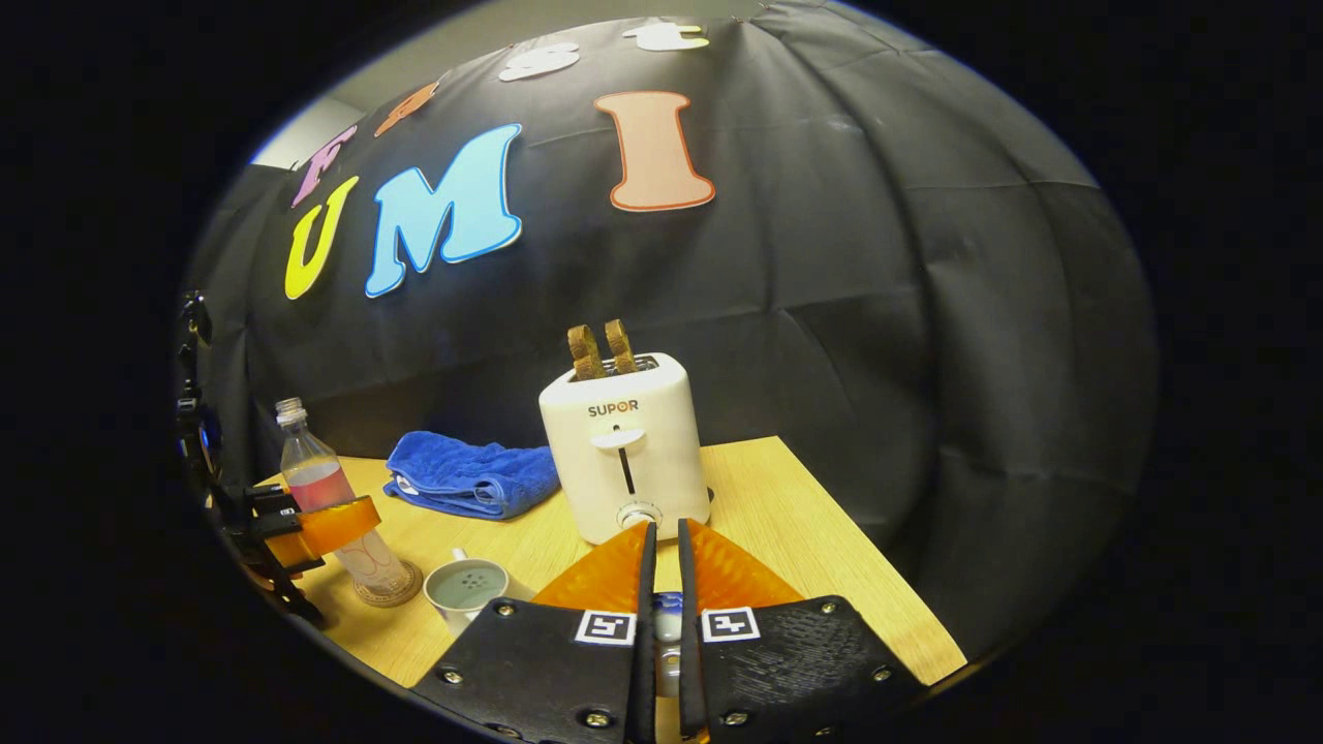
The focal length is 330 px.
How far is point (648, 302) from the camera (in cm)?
45.6
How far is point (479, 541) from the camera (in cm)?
25.8
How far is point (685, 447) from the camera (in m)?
0.248
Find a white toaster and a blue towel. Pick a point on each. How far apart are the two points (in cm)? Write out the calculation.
White toaster: at (617, 416), depth ≈ 22.9 cm
Blue towel: at (489, 482), depth ≈ 31.3 cm
Offset across the image ≈ 18.7 cm
Depth offset = 31.3 − 22.9 = 8.4 cm
Total distance = √(offset across the image² + depth offset²) = √(18.7² + 8.4²) = 20.5 cm
